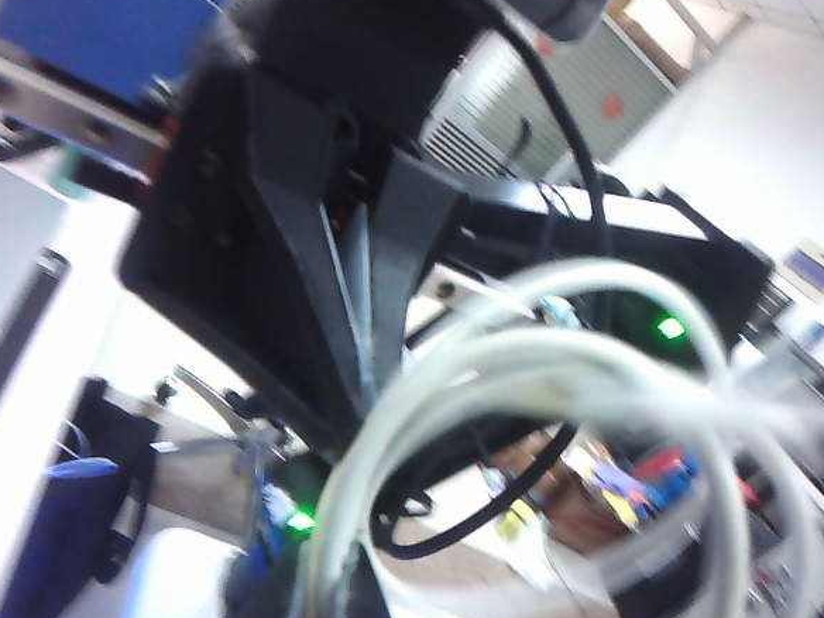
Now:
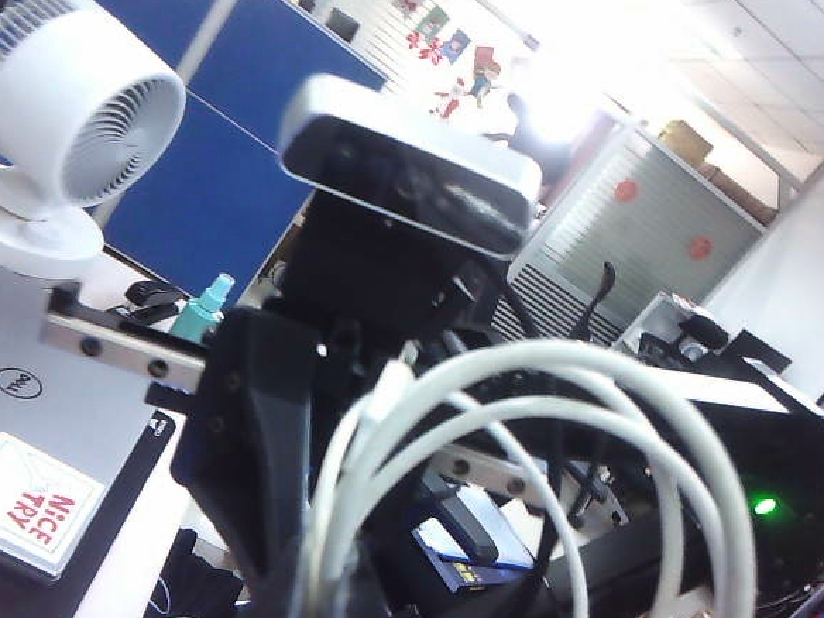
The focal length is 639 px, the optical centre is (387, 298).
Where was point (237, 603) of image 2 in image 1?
[155, 444]
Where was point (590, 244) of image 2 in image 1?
[508, 99]
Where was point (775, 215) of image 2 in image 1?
[687, 75]
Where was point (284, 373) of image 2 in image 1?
moved
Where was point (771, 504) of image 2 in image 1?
[682, 327]
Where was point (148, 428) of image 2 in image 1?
[37, 265]
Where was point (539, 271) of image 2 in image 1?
[456, 126]
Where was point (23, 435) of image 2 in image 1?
out of view
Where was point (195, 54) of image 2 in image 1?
out of view
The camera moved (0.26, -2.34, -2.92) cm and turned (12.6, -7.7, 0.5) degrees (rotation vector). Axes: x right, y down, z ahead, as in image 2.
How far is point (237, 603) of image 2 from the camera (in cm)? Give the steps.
Match in image 1: (155, 444)
Lens distortion: small
Corrected for the turn = (155, 444) rotated by (-12.6, 7.7, -0.5) degrees = (236, 595)
Disparity in y = 595 - 603 = -8 px, too small to triangulate
Estimated depth ~ 100.7 cm
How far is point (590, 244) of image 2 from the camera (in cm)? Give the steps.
Match in image 1: (508, 99)
Lens distortion: small
Corrected for the turn = (508, 99) rotated by (-12.6, 7.7, -0.5) degrees = (592, 240)
Disparity in y = 240 - 244 = -4 px, too small to triangulate
Estimated depth ~ 510.4 cm
